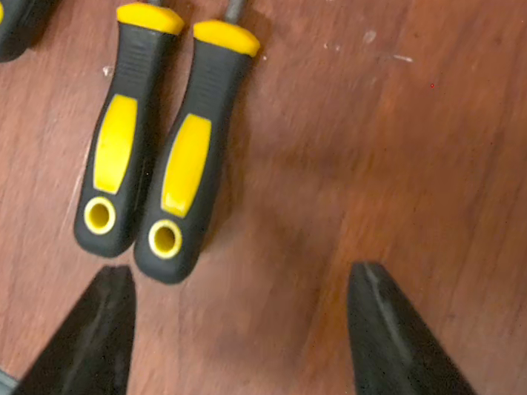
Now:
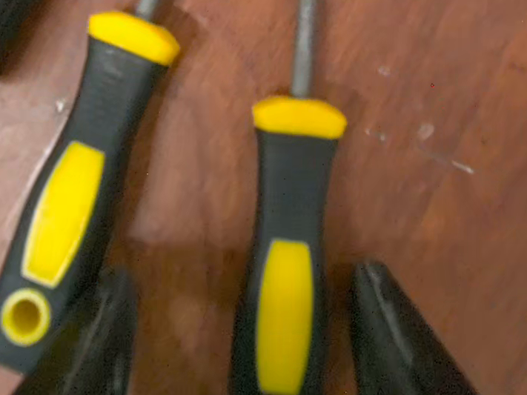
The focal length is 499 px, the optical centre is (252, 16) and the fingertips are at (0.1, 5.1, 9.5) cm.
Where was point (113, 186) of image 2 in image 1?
[146, 120]
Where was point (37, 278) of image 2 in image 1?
[103, 189]
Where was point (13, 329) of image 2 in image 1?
[93, 224]
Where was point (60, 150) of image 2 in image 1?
[108, 102]
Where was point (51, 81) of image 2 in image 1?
[97, 55]
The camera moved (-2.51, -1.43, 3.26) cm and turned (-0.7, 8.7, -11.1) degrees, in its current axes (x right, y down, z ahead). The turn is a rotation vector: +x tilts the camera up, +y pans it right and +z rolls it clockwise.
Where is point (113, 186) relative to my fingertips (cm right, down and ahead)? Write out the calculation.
Match in image 1: (146, 120)
Lens distortion: small
Without the rotation = (146, 120) rotated by (0.7, -8.7, 11.1) degrees = (46, 88)
Shift in y = 88 - 186 = -98 px
Pixels from centre = 88 - 16 = 72 px
Depth = (focal length × move down - pixels from centre × move ahead) / shift = (499 × (-1.43) - 72 × 3.26) / (-98) = (-713.57 - 234.72) / (-98) = -948.29 / (-98) = 9.7 cm
Right of the camera ≈ -2.7 cm
Down from the camera ≈ 3.1 cm
From the fingertips = (right, down, depth) - fingertips = (-2.7, 3.1, 9.7) - (0.1, 5.1, 9.5) = (-2.8, -2.0, 0.2) cm
Is that point where the fingertips would close? maybe
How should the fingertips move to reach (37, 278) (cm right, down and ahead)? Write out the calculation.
Match in image 1: (103, 189)
Lens distortion: small
Without the rotation = (103, 189) rotated by (0.7, -8.7, 11.1) degrees = (-16, 152)
Shift in y = 152 - 278 = -126 px
Pixels from centre = 152 - 16 = 136 px
Depth = (focal length × move down - pixels from centre × move ahead) / shift = (499 × (-1.43) - 136 × 3.26) / (-126) = (-713.57 - 443.36) / (-126) = -1156.93 / (-126) = 9.2 cm
Right of the camera ≈ -4.0 cm
Down from the camera ≈ 4.5 cm
From the fingertips = (right, down, depth) - fingertips = (-4.0, 4.5, 9.2) - (0.1, 5.1, 9.5) = (-4.1, -0.6, -0.3) cm
Is that point where the fingertips would close? maybe
